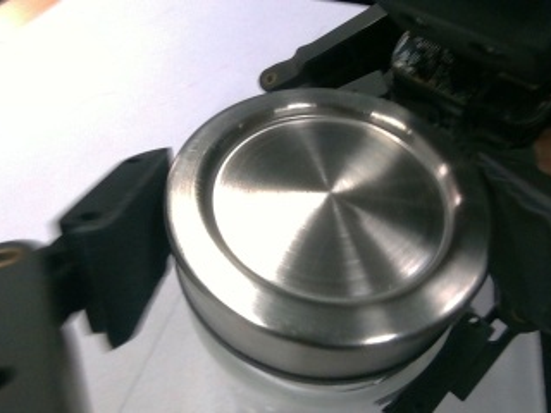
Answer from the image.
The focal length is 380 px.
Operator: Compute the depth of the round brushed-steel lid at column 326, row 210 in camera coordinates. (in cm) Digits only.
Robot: 8.2
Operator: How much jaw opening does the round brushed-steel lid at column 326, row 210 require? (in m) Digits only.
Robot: 0.067
